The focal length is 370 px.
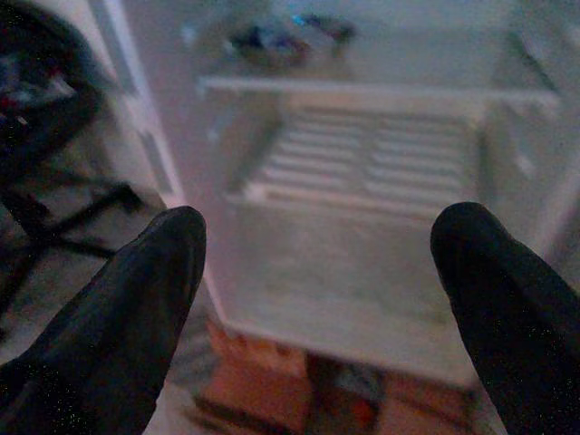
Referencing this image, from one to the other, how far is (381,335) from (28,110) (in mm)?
870

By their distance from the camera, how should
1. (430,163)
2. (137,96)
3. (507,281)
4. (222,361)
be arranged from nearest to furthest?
(507,281), (137,96), (430,163), (222,361)

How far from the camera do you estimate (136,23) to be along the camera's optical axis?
31.7cm

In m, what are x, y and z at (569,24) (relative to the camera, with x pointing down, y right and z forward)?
(-0.179, 0.269, 0.351)

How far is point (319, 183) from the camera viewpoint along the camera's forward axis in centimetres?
51.0

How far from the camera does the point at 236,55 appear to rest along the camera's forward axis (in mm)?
458

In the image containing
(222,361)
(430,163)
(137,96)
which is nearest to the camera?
(137,96)

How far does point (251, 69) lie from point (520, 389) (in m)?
0.415

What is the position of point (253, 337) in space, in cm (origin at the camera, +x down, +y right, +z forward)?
(23.9, -6.9, 69.1)

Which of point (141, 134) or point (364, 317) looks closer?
point (141, 134)

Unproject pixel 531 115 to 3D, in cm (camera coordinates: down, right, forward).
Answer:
(-10.6, 26.7, 40.0)

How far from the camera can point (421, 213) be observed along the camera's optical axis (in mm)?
450

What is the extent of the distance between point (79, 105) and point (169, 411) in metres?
0.723

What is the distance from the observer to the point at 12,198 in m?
0.980

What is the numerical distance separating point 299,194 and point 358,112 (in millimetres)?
234

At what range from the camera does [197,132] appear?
17.06 inches

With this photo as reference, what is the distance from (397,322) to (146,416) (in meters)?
0.601

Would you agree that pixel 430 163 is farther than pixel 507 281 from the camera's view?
Yes

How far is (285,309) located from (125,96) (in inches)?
17.35

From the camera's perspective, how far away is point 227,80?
16.15 inches

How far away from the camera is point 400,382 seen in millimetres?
597

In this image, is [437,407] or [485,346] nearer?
[485,346]

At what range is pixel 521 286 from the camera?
0.067 m
